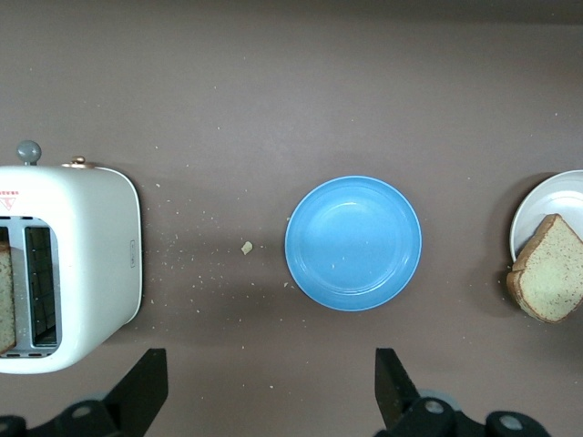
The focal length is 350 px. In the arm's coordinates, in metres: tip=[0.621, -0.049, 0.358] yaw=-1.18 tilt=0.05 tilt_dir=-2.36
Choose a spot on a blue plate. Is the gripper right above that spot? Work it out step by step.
Blue plate: at (352, 236)
Spot straight below the gripper: (282, 230)
Offset right in the image ≈ 0.104 m
Offset up in the image ≈ -0.010 m
Image right, in the arm's axes = (cos(yaw), sin(yaw)) = (cos(-1.18), sin(-1.18)) = (0.381, -0.925)
Image up, in the arm's axes = (-sin(yaw), cos(yaw)) = (0.925, 0.381)
Move = offset right · image right + offset up · image up = 0.104 · (0.381, -0.925) + (-0.010) · (0.925, 0.381) = (0.030, -0.100) m
New position = tip + move = (0.621, -0.049) + (0.030, -0.100) = (0.651, -0.149) m
Length of the move = √(0.030² + (-0.100)²) = 0.104 m
Lined up (within 0.02 m)? 0.104 ≥ 0.02, so no
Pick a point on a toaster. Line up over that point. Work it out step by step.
Toaster: at (71, 229)
Spot straight below the gripper: (282, 230)
Offset right in the image ≈ -0.211 m
Offset up in the image ≈ 0.033 m
Image right, in the arm's axes = (cos(yaw), sin(yaw)) = (cos(-1.18), sin(-1.18)) = (0.381, -0.925)
Image up, in the arm's axes = (-sin(yaw), cos(yaw)) = (0.925, 0.381)
Move = offset right · image right + offset up · image up = -0.211 · (0.381, -0.925) + 0.033 · (0.925, 0.381) = (-0.050, 0.208) m
New position = tip + move = (0.621, -0.049) + (-0.050, 0.208) = (0.571, 0.159) m
Length of the move = √((-0.050)² + 0.208²) = 0.214 m
Lined up to begin with (within 0.02 m)? 0.214 ≥ 0.02, so no
